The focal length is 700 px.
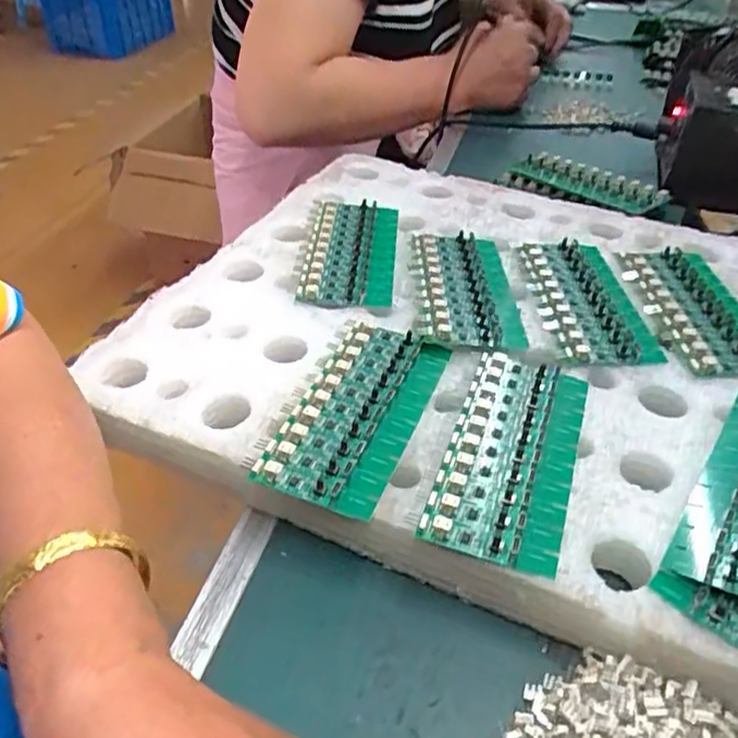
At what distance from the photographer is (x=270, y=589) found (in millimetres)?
328

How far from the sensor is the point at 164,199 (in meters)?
1.59

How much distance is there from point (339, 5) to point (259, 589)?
2.066 feet

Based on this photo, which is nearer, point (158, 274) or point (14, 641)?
point (14, 641)

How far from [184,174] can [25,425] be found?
1.42 m

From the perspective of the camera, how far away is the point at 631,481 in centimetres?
34.6

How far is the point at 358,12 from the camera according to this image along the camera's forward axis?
76.1 cm

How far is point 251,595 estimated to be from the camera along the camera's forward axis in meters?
0.32

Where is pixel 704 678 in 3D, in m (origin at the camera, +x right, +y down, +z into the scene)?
(0.136, 0.125, 0.284)

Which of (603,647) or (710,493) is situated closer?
(603,647)

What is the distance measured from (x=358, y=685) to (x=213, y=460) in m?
0.13

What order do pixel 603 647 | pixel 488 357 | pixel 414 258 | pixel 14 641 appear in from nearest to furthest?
1. pixel 14 641
2. pixel 603 647
3. pixel 488 357
4. pixel 414 258

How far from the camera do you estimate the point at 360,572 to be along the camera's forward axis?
34.4 cm

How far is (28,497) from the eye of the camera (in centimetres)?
25.8

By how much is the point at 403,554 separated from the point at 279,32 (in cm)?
60.9

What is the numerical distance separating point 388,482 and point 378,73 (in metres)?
0.69

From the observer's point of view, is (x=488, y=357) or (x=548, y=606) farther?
(x=488, y=357)

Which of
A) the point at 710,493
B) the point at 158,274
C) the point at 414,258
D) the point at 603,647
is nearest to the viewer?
the point at 603,647

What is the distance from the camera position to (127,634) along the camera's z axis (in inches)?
8.75

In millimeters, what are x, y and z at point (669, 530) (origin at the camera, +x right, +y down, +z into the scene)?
(137, 74, 320)

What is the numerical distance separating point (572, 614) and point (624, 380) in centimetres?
15.7

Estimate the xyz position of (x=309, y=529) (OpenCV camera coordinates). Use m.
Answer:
(-0.030, 0.081, 0.353)

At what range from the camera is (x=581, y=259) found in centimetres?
49.0
